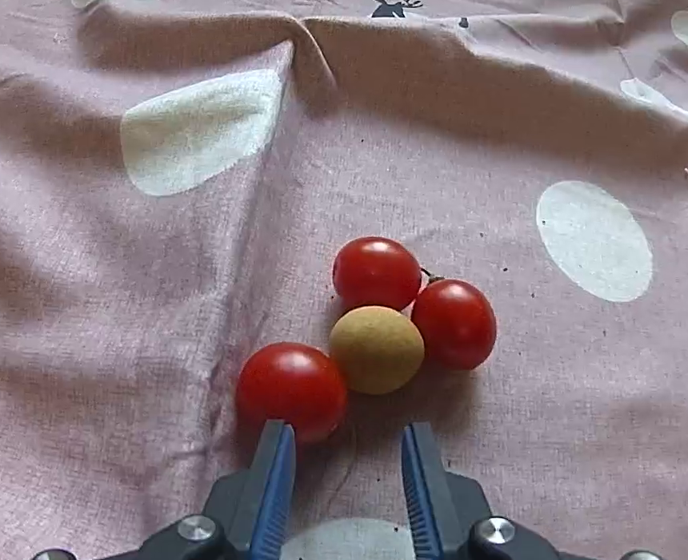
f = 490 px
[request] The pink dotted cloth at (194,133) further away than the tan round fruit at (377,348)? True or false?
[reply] True
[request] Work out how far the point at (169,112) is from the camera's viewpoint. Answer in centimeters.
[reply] Approx. 17 cm
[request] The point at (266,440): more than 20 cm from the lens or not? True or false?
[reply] False
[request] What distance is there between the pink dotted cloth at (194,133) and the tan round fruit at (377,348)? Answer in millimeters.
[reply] Approx. 105 mm
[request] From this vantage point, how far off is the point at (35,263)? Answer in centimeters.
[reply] Approx. 15 cm
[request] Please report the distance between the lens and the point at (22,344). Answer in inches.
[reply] Approx. 5 in
